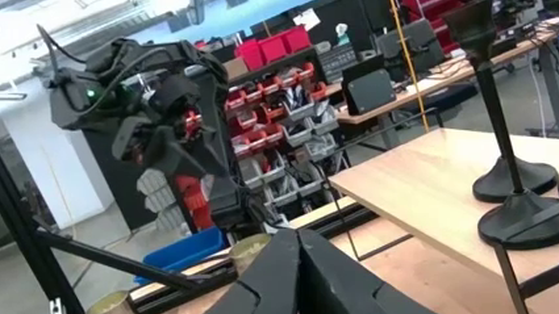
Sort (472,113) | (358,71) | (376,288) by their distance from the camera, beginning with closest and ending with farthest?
(376,288), (358,71), (472,113)

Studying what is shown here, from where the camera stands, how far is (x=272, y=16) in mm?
4820

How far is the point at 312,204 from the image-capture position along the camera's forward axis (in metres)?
2.533

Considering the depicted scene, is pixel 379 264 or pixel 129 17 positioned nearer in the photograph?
pixel 379 264

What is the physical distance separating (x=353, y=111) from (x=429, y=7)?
2.978 metres

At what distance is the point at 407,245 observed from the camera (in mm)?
680

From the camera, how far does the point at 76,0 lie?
4176 mm

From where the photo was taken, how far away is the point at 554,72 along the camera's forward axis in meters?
2.931

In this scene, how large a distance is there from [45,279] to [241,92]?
1818mm

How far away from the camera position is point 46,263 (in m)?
0.732

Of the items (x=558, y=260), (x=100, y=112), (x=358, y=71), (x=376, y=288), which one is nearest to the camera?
(x=376, y=288)

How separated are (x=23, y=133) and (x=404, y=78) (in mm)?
4035

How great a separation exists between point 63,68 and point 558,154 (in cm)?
56.3

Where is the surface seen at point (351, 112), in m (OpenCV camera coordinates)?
(0.412, -0.255, 2.509)

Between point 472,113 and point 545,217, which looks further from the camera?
point 472,113

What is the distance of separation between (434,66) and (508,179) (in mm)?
3039

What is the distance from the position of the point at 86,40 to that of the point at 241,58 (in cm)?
295.2

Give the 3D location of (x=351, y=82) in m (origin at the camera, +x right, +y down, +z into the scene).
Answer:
(0.399, -0.417, 2.436)

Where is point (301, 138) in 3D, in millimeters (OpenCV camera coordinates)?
(122, -102, 2443)

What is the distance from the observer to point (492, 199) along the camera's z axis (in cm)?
38.4

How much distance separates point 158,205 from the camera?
2996 millimetres

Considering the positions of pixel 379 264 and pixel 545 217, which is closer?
pixel 545 217

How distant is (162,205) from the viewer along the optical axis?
2.999m
